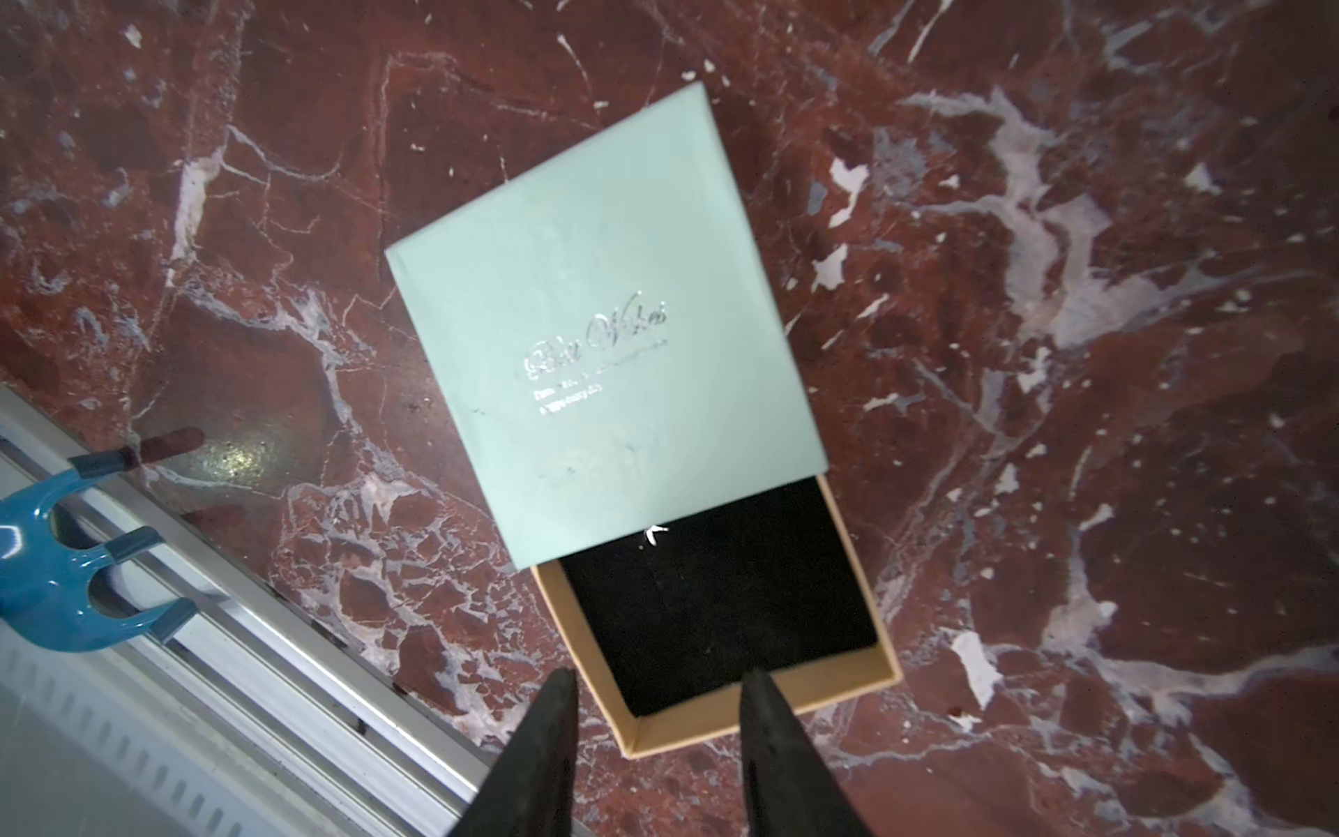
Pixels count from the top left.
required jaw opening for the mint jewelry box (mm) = 90
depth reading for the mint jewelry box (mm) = 119
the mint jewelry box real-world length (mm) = 157
